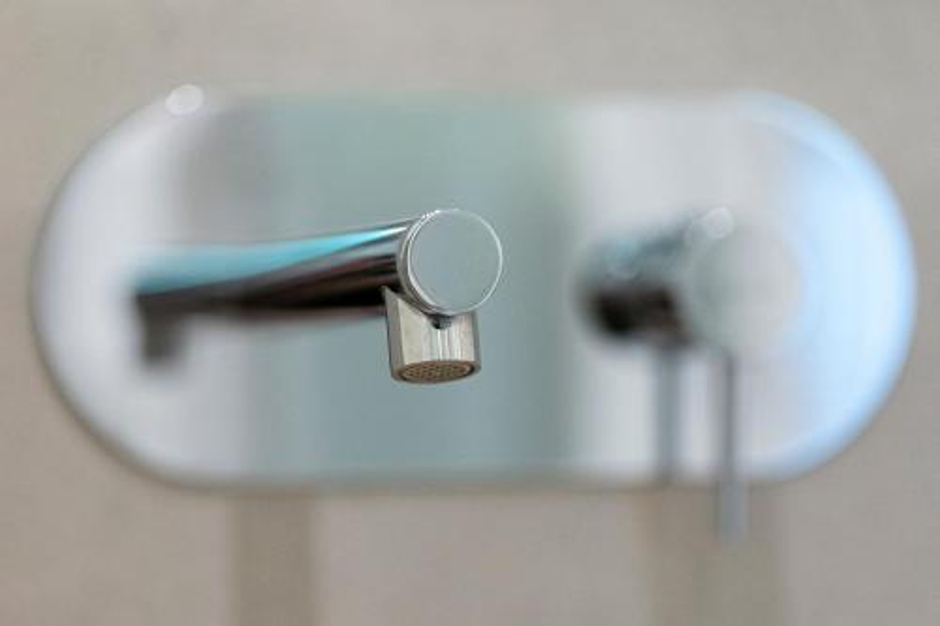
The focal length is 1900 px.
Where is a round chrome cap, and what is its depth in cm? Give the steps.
Pixel: (450, 262)
Edge pixels: (431, 311), (470, 213)
Size in pixels = √((470 − 431)² + (311 − 213)²) = 105 px
True size ≈ 2.4 cm
Distance = focal length × true size / size in pixels = 1900 × 2.4 / 105 = 43.4 cm
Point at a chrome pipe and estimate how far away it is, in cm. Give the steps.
Pixel: (348, 281)
Edge pixels: (138, 277), (491, 288)
Size in pixels = √((491 − 138)² + (288 − 277)²) = 353 px
True size ≈ 8.4 cm
Distance = focal length × true size / size in pixels = 1900 × 8.4 / 353 = 45.2 cm
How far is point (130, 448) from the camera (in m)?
0.580
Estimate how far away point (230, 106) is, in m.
0.590
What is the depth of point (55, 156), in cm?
58.3
